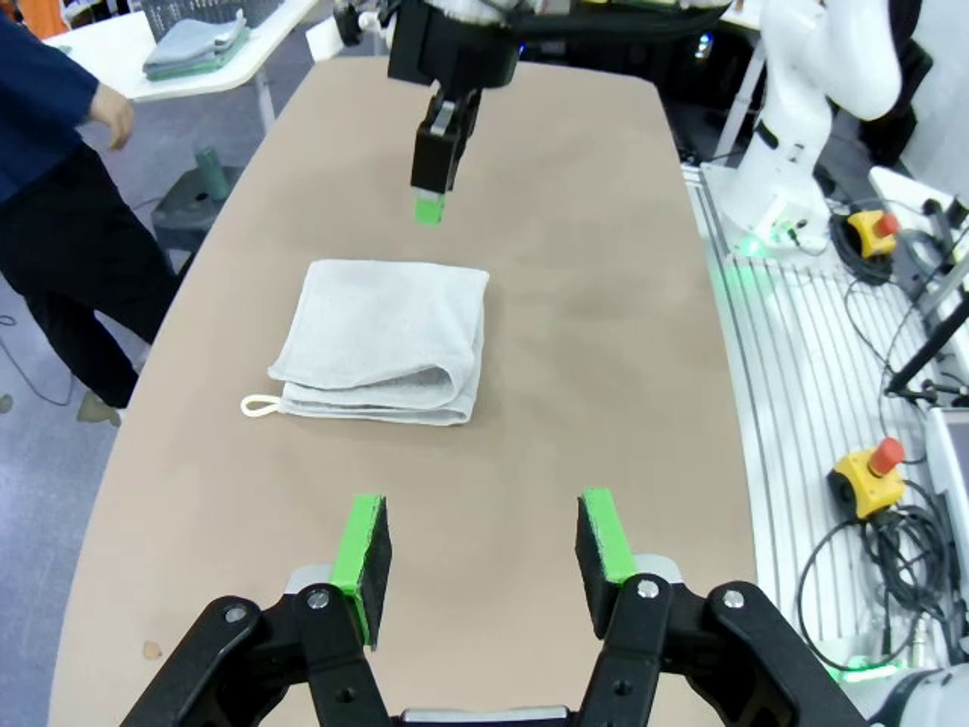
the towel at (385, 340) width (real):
19.1 centimetres
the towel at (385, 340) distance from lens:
52.0 centimetres
